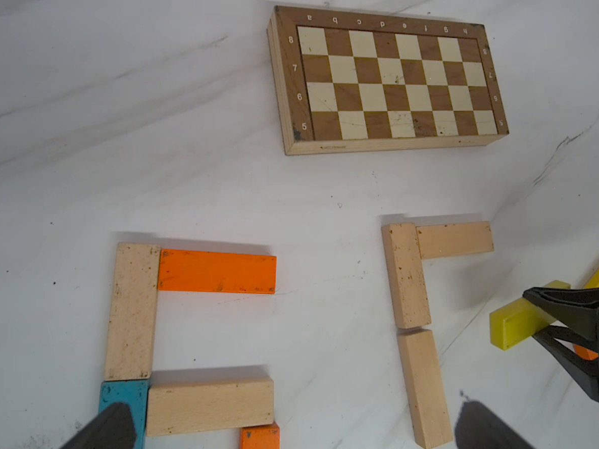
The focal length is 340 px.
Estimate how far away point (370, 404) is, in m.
0.295
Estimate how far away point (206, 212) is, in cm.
28.3
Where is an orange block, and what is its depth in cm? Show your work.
Location: (192, 270)
Opposite edges: (159, 269), (275, 275)
Apparent size = sqrt((275 - 159)**2 + (275 - 269)**2) = 116 px
Real size ~ 8.8 cm
Depth = focal length * real size / apparent size = 340 * 8.8 / 116 = 25.8 cm
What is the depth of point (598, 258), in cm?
40.6
